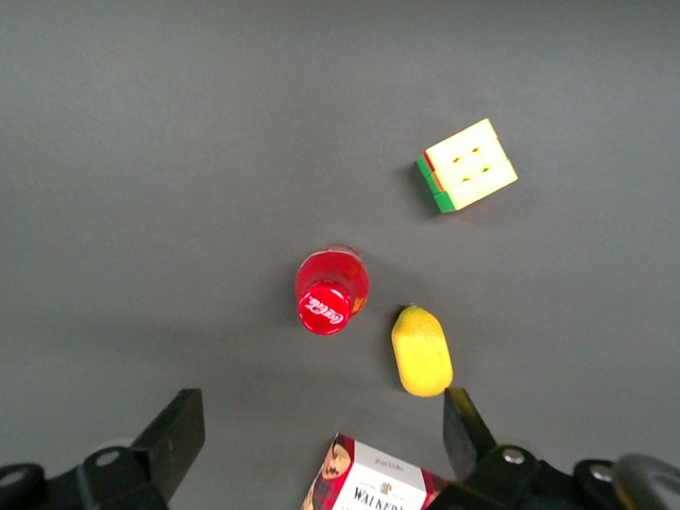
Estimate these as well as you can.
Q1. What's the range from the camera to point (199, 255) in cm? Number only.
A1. 39.3

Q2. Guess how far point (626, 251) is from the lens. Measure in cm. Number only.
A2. 39.0

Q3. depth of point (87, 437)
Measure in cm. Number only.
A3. 40.7

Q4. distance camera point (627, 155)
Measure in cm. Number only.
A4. 38.3

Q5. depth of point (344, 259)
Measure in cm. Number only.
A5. 28.0

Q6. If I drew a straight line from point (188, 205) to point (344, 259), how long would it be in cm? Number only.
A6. 19.2

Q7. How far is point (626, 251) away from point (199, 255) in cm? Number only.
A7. 41.0

